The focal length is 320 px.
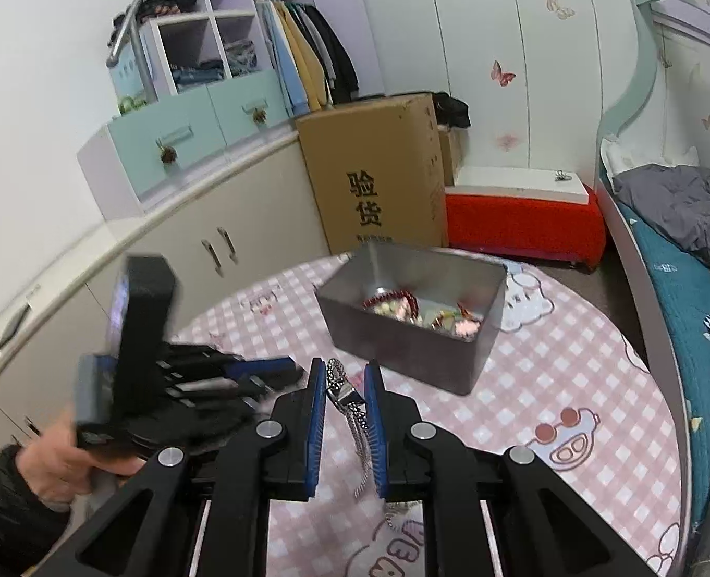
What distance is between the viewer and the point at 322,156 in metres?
1.105

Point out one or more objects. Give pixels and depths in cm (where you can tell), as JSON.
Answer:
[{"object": "silver chain", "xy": [350, 409]}, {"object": "red bench", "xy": [521, 221], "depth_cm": 127.8}]

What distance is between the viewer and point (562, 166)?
1321 millimetres

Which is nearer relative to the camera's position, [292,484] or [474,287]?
[292,484]

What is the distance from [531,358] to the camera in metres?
0.250

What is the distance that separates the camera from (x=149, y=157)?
722 millimetres

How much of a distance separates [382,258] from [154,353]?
242 millimetres

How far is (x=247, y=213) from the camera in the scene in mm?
976

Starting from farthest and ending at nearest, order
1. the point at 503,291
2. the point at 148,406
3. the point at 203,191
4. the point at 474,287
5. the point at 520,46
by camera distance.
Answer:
the point at 520,46, the point at 203,191, the point at 474,287, the point at 503,291, the point at 148,406

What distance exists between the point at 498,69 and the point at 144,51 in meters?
1.477

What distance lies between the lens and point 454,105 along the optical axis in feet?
3.964

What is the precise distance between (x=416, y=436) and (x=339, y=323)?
21.1 centimetres

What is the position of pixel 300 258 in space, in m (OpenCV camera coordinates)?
(-0.213, -0.117, 1.250)

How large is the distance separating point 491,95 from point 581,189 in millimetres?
627

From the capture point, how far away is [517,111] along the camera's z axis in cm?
126.8

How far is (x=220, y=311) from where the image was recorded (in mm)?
403

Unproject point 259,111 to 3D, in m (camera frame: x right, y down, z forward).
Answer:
(-0.353, -0.665, 1.042)

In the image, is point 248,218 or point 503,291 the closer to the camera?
point 503,291
